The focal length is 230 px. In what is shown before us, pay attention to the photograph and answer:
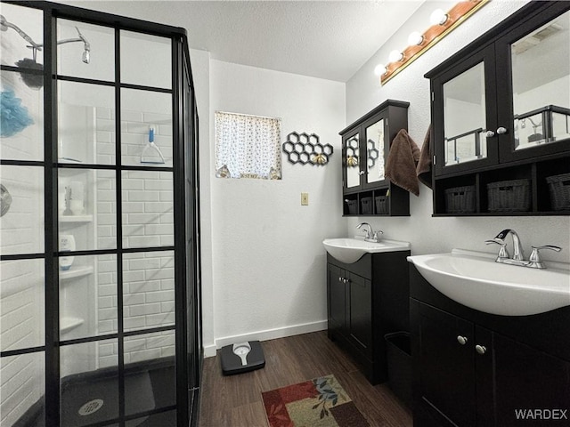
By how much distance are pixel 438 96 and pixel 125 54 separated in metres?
1.55

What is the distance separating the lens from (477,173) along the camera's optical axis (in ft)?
3.74

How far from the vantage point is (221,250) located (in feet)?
6.97

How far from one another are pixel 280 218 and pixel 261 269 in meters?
0.52

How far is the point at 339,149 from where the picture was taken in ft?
8.20

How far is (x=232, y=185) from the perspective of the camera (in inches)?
85.0

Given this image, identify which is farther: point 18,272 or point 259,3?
point 259,3

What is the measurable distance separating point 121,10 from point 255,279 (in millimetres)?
2297

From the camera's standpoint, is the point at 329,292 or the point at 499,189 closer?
the point at 499,189

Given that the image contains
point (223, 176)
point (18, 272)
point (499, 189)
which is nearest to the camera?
point (18, 272)

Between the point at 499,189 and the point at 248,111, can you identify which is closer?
the point at 499,189

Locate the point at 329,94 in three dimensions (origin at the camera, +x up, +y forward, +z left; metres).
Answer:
(1.26, 2.47, -0.47)

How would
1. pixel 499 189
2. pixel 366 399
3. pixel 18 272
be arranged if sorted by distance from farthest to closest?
pixel 366 399 > pixel 499 189 > pixel 18 272

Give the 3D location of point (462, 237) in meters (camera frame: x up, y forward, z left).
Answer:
(-0.14, 1.35, -1.03)

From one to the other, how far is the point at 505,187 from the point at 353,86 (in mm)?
1828

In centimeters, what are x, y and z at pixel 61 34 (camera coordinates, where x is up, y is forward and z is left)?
(66, 86, 83)

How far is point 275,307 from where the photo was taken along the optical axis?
227 cm

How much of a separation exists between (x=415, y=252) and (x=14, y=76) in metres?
2.23

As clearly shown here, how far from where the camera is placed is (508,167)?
1.04 m

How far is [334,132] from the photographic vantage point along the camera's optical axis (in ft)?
8.13

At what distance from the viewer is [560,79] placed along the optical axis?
2.94ft

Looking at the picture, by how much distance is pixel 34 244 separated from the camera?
85 centimetres

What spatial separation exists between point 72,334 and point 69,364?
5.2 inches
